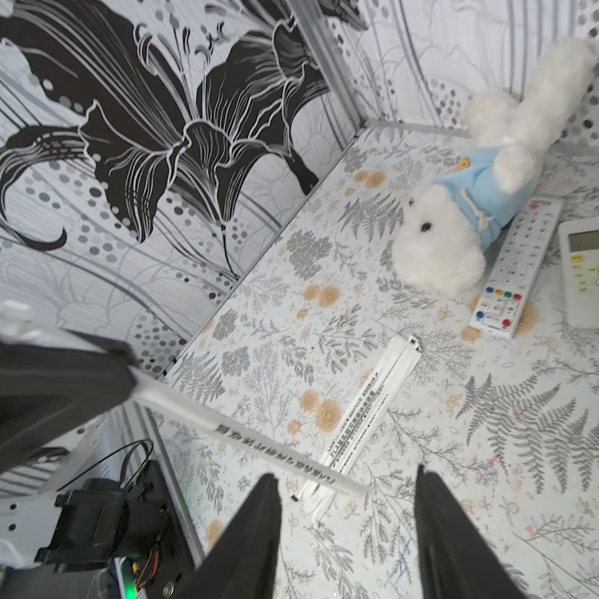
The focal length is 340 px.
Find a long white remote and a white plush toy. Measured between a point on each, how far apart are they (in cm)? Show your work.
Long white remote: at (497, 313), depth: about 39.0 cm
White plush toy: at (457, 213), depth: about 39.1 cm
Difference across the image: about 11.8 cm
Depth difference = 39.1 - 39.0 = 0.1 cm
Distance = sqrt(difference across the image^2 + depth difference^2) = sqrt(11.8^2 + 0.1^2) = 11.8 cm
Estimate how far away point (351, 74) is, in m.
0.70
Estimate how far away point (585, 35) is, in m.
0.39
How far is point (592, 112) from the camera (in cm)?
44.2
